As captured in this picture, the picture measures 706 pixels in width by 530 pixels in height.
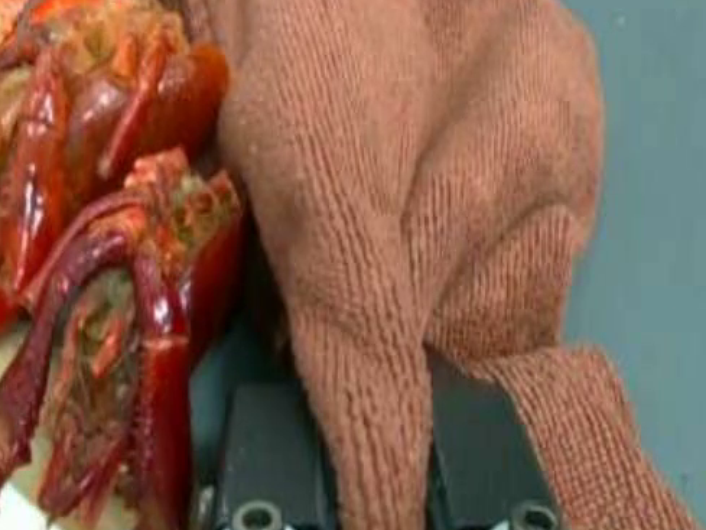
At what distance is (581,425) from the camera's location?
132 mm

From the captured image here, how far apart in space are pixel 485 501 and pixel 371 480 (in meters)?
0.015

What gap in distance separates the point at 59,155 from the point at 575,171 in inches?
4.13

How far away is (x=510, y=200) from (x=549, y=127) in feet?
0.058

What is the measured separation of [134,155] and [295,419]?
2.03 inches

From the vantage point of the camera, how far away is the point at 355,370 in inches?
4.08

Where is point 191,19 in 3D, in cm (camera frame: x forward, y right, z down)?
(14.5, -3.4, -3.8)

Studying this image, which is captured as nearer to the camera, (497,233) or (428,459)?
(428,459)

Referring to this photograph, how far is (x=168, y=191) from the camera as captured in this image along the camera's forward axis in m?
0.125

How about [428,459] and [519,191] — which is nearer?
[428,459]

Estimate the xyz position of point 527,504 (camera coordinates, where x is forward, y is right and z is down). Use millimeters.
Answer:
(90, 22, 23)

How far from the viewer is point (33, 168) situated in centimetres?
12.5

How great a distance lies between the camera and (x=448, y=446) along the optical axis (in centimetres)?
10.0

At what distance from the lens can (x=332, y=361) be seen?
0.343 ft

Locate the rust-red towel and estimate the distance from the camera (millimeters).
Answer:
(412, 156), 133 millimeters

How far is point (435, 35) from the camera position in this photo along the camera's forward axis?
0.511 ft

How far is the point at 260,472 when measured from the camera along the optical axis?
9.8cm
